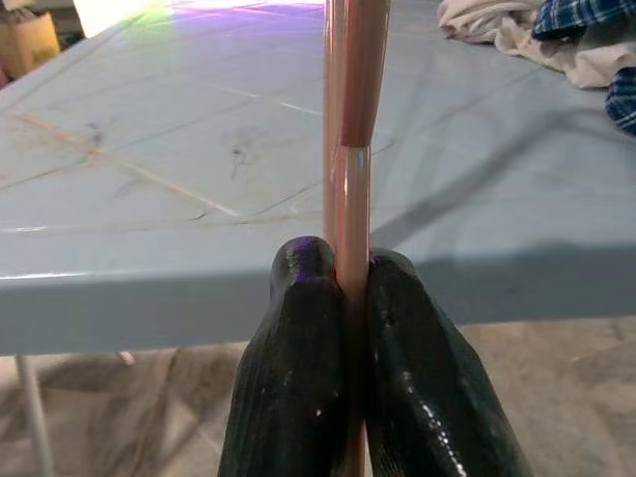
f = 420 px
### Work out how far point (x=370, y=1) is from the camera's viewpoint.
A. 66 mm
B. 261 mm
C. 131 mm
A. 66 mm

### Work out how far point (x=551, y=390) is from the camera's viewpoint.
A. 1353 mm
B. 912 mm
B. 912 mm

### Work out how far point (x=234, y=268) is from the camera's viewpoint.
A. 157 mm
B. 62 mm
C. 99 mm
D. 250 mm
A. 157 mm

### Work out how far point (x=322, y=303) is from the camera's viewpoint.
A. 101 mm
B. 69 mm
B. 69 mm

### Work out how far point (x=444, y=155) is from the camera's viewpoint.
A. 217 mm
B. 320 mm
A. 217 mm

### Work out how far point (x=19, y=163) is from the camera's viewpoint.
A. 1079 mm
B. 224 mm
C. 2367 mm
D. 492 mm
B. 224 mm

